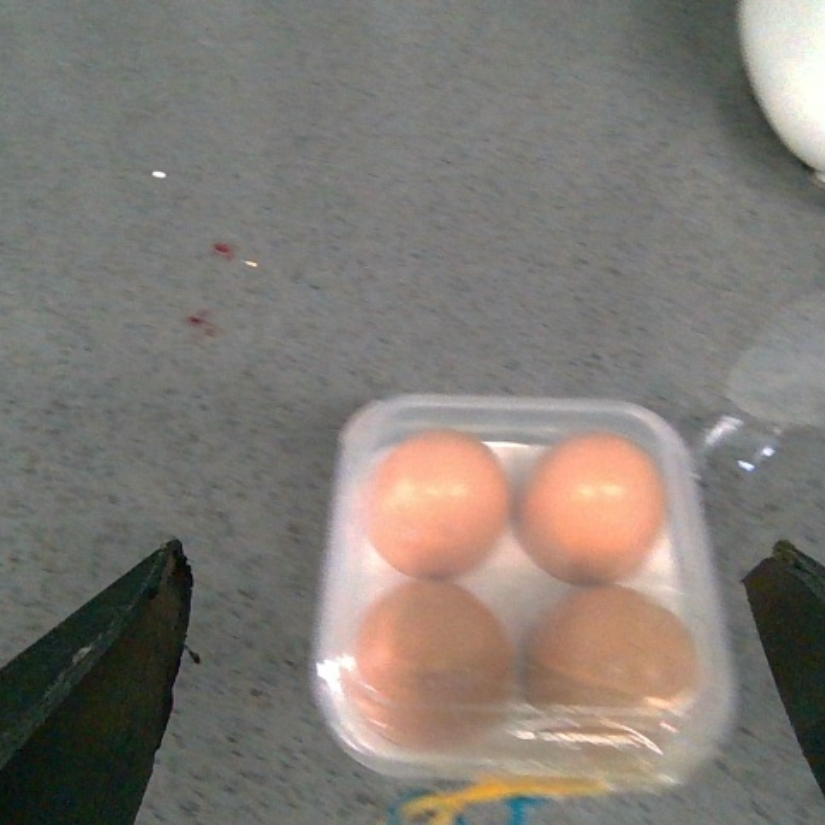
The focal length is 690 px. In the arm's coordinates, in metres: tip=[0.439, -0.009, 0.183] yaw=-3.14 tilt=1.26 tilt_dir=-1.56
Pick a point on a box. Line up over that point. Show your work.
Box: at (495, 669)
Spot straight below the gripper: (453, 739)
Offset right in the image ~ 0.010 m
Offset up in the image ~ 0.015 m
Image right, in the arm's axes = (cos(yaw), sin(yaw)) = (cos(-3.14), sin(-3.14)) = (-1.000, -0.002)
Image up, in the arm's axes = (-sin(yaw), cos(yaw)) = (0.002, -1.000)
Move = offset right * image right + offset up * image up = 0.010 * (-1.000, -0.002) + 0.015 * (0.002, -1.000) = (-0.010, -0.015) m
Goal = tip + move = (0.439, -0.009) + (-0.010, -0.015) = (0.429, -0.024) m
Distance to move = sqrt((-0.010)**2 + (-0.015)**2) = 0.018 m
Lined up before moving (within 0.02 m)? 0.018 < 0.02, so yes
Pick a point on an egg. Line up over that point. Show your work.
Egg: at (437, 490)
Spot straight below the gripper: (453, 739)
Offset right in the image ~ -0.003 m
Offset up in the image ~ 0.058 m
Image right, in the arm's axes = (cos(yaw), sin(yaw)) = (cos(-3.14), sin(-3.14)) = (-1.000, -0.002)
Image up, in the arm's axes = (-sin(yaw), cos(yaw)) = (0.002, -1.000)
Move = offset right * image right + offset up * image up = -0.003 * (-1.000, -0.002) + 0.058 * (0.002, -1.000) = (0.003, -0.058) m
Goal = tip + move = (0.439, -0.009) + (0.003, -0.058) = (0.442, -0.067) m
Distance to move = sqrt(0.003**2 + (-0.058)**2) = 0.058 m
Lined up before moving (within 0.02 m)? 0.058 >= 0.02, so no
